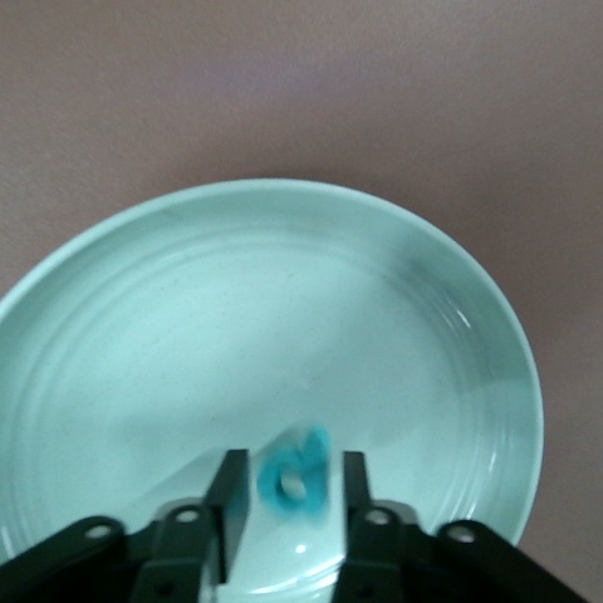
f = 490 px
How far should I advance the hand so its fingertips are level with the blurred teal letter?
8 mm
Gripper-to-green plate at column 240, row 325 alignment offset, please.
Left: 19 mm and up: 52 mm
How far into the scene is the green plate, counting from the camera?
165 mm
